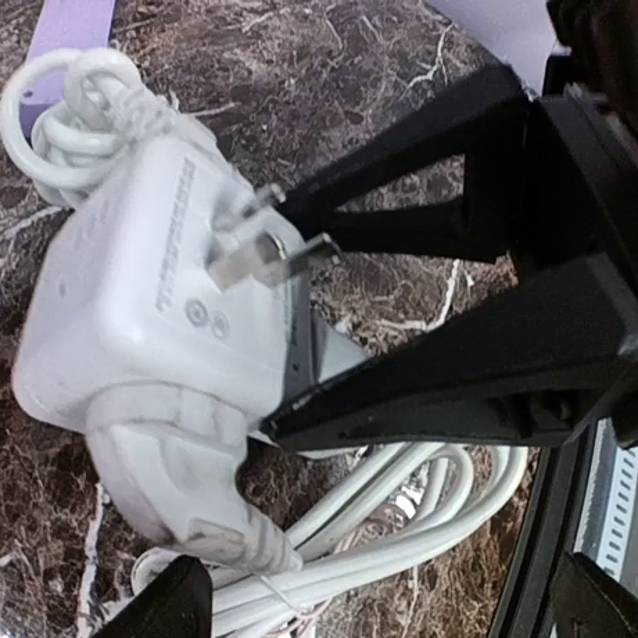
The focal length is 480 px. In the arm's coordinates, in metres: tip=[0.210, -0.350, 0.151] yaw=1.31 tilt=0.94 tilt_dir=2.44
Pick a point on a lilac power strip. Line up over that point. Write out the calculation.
Lilac power strip: at (71, 24)
Going straight down, the gripper lands at: (292, 563)
Offset right in the image ≈ -0.167 m
Offset up in the image ≈ 0.277 m
Image right, in the arm's axes = (cos(yaw), sin(yaw)) = (cos(1.31), sin(1.31)) = (0.258, 0.966)
Image up, in the arm's axes = (-sin(yaw), cos(yaw)) = (-0.966, 0.258)
Move = offset right × image right + offset up × image up = -0.167 × (0.258, 0.966) + 0.277 × (-0.966, 0.258) = (-0.311, -0.090) m
Target = tip + move = (0.210, -0.350) + (-0.311, -0.090) = (-0.101, -0.440) m
Length of the move = √((-0.311)² + (-0.090)²) = 0.324 m
Lined up before the move (within 0.02 m)? 0.324 ≥ 0.02, so no
